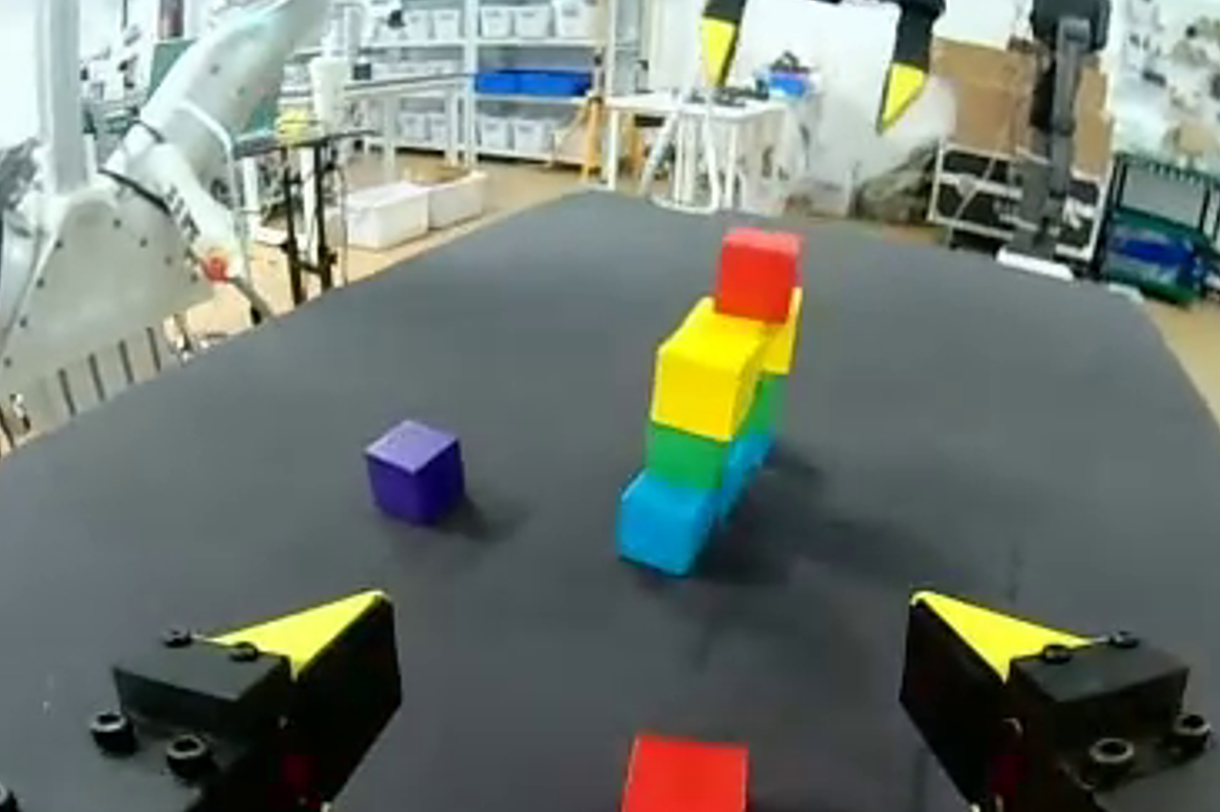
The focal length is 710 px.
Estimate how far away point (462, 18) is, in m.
4.648
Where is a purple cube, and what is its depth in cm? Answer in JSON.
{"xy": [412, 466], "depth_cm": 27.1}
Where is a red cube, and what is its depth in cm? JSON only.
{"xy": [690, 790], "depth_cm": 15.4}
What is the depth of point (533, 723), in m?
0.199
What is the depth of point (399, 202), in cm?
303.9
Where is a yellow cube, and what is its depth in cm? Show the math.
Location: (710, 362)
Endpoints: (661, 356), (753, 386)
Span in pixels = √((753 − 661)² + (386 − 356)²) = 97 px
Physical span ≈ 3.4 cm
Distance from the camera = focal length × physical span / span in pixels = 710 × 3.4 / 97 = 24.9 cm
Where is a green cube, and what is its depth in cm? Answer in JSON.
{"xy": [690, 462], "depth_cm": 26.7}
